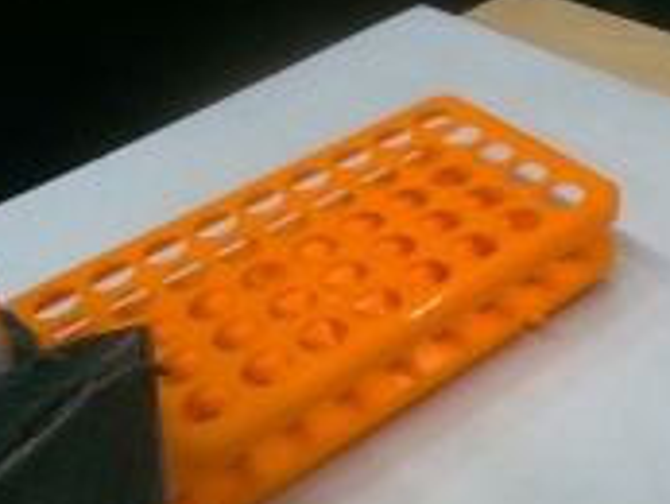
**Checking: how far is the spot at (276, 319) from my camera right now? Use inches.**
About 12.1 in.

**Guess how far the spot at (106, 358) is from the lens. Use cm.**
About 8.0 cm.

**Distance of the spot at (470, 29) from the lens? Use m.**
About 0.574 m.

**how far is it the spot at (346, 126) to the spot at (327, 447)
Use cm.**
About 25.2 cm.

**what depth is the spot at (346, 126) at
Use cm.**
About 50.6 cm.

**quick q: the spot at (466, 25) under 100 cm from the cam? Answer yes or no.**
Yes.

